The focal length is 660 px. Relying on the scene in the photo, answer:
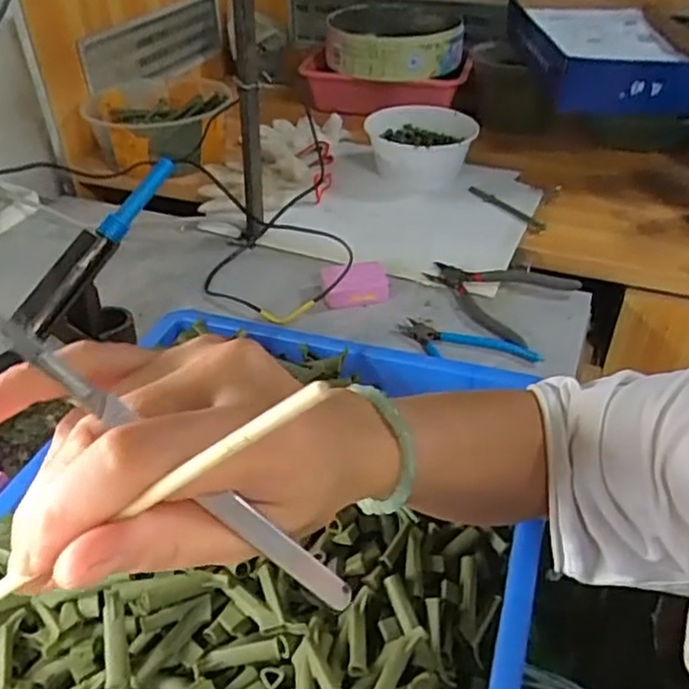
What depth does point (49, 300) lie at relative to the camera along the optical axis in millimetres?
677

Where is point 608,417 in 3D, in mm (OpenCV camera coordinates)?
(146, 40, 363)

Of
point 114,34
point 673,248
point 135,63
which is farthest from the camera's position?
point 135,63

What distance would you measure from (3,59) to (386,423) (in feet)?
3.473

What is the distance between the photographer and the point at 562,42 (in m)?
1.093

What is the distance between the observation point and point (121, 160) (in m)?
1.071

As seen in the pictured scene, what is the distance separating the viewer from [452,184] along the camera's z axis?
1.000m

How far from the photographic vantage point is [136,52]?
1334 millimetres

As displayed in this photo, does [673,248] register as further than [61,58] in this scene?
No

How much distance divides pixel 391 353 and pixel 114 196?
724 millimetres

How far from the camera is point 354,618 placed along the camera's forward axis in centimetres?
37.7

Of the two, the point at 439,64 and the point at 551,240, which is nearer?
the point at 551,240

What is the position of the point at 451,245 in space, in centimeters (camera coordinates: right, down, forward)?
(14.6, -13.5, 89.6)

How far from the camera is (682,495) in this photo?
32.8 centimetres

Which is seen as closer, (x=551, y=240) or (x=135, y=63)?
(x=551, y=240)

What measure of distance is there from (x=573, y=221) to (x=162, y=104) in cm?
77.9

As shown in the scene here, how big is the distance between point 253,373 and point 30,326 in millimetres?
557

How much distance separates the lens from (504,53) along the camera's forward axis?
3.697 ft

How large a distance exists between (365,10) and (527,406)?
3.811 ft

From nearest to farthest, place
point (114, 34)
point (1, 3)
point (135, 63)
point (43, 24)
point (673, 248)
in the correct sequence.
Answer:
point (1, 3) → point (673, 248) → point (43, 24) → point (114, 34) → point (135, 63)

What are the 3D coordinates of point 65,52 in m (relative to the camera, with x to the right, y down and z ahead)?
(-0.470, -0.491, 1.106)

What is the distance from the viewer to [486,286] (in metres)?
0.792

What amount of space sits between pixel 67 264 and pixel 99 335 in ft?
0.280
